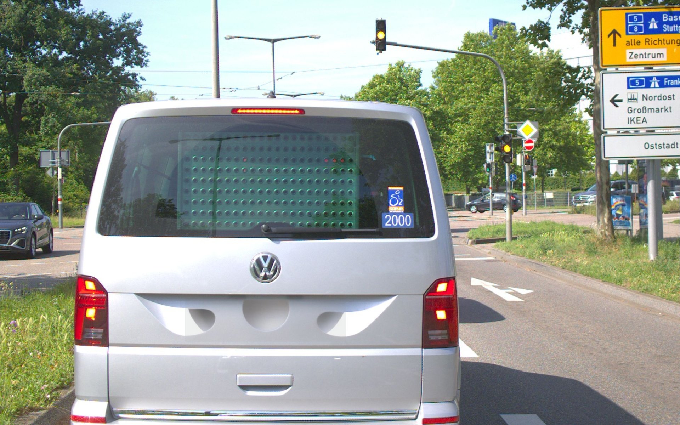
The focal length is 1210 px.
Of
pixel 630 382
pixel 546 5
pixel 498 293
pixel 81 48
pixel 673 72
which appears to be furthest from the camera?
pixel 81 48

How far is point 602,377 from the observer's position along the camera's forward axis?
33.3 feet

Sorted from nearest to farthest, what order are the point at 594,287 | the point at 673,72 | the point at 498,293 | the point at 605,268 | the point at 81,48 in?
the point at 498,293 → the point at 594,287 → the point at 605,268 → the point at 673,72 → the point at 81,48

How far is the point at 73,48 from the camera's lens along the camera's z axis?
7778 cm

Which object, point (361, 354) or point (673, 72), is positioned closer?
point (361, 354)

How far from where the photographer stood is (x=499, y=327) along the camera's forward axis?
13969 mm

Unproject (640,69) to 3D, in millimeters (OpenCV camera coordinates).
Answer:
(6366, -2883, 25472)

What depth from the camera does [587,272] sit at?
21.3m

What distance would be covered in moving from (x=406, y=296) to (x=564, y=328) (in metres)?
8.78

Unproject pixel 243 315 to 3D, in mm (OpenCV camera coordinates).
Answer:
(-421, 477, 5428)

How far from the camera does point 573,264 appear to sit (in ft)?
76.4

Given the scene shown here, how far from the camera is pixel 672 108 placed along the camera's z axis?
915 inches

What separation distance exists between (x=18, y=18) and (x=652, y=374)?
2723 inches

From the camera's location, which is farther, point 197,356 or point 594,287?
point 594,287

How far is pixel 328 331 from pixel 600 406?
394cm

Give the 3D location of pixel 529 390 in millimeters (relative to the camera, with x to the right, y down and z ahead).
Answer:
(1471, 1389, 9312)

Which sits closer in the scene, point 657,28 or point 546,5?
point 657,28

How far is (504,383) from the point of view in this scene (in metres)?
9.80

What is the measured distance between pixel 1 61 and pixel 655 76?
59384 mm

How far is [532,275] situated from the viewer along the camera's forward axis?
23.1 metres

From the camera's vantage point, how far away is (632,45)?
23.3 meters

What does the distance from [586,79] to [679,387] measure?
735 inches

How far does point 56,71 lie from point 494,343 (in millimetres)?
67460
